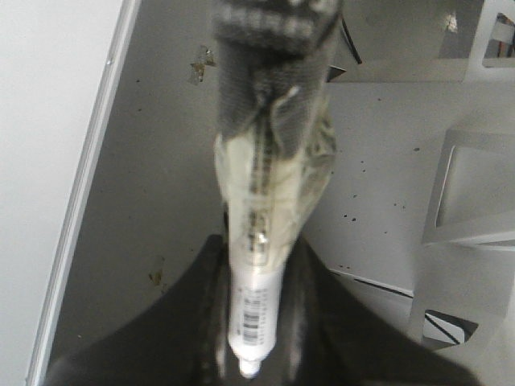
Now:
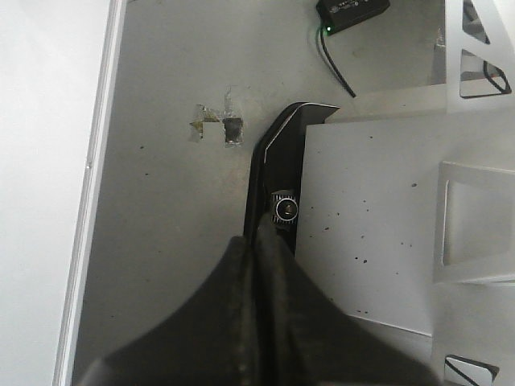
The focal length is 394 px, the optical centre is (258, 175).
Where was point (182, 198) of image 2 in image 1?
[174, 140]
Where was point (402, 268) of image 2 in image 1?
[392, 228]
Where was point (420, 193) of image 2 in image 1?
[422, 157]
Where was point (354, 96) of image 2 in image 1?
[360, 62]
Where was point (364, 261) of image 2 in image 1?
[353, 219]
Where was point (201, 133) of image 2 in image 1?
[201, 76]
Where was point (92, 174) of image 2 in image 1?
[112, 70]
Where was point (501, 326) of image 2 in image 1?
[485, 287]
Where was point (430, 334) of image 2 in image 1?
[411, 291]
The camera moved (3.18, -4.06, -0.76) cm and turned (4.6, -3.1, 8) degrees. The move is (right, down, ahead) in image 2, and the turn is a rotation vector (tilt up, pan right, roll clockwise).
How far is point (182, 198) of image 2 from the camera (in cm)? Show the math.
Match in image 1: (174, 140)
Lens distortion: small
With the camera's turn undone = (174, 140) rotated by (-4.6, 3.1, -8) degrees = (194, 182)
Shift in y = 182 - 198 = -16 px
Pixels from centre = 182 - 175 = 7 px
Depth = (focal length × move down - pixels from centre × move ahead) / shift = (394 × (-4.06) - 7 × (-0.76)) / (-16) = (-1599.64 - (-5.32)) / (-16) = -1594.32 / (-16) = 99.6 cm
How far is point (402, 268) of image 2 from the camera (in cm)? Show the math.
Match in image 1: (392, 228)
Lens distortion: small
With the camera's turn undone = (392, 228) rotated by (-4.6, 3.1, -8) degrees = (427, 241)
Shift in y = 241 - 268 = -27 px
Pixels from centre = 241 - 175 = 66 px
Depth = (focal length × move down - pixels from centre × move ahead) / shift = (394 × (-4.06) - 66 × (-0.76)) / (-27) = (-1599.64 - (-50.16)) / (-27) = -1549.48 / (-27) = 57.4 cm
